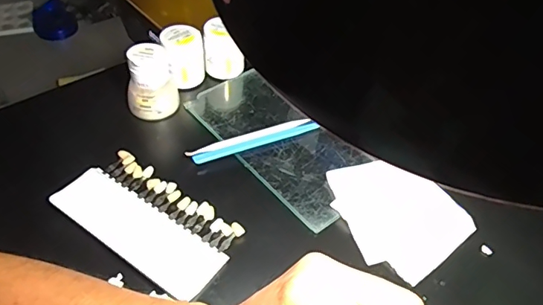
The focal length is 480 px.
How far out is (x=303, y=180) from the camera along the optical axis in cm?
43.3

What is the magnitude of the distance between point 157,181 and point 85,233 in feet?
0.240

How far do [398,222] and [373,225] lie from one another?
0.071ft

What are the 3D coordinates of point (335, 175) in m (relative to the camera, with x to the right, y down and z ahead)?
(0.057, 0.021, 0.428)

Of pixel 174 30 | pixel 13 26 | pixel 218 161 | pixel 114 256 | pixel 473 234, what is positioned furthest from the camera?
pixel 13 26

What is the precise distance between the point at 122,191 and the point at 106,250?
0.062 m

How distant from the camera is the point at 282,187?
42.6 cm

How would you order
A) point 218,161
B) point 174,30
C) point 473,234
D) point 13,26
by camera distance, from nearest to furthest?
1. point 473,234
2. point 218,161
3. point 174,30
4. point 13,26

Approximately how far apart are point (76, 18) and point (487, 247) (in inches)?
31.91

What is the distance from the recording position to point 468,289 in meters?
0.374

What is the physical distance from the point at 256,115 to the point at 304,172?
3.47 inches

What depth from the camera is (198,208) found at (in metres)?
0.400

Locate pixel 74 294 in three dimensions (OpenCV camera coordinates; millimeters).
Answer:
(-115, 83, 276)

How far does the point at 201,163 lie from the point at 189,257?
9.8 centimetres

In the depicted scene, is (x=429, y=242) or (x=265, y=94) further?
(x=265, y=94)

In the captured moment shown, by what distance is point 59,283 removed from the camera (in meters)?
0.282

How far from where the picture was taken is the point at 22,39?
2.925 feet

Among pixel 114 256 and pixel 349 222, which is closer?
pixel 114 256

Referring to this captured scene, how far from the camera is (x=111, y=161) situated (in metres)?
0.432

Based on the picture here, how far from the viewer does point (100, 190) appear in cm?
41.0

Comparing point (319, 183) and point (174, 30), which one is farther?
point (174, 30)

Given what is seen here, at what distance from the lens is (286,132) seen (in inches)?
18.39

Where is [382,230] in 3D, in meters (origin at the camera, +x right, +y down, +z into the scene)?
(0.094, 0.066, 0.402)
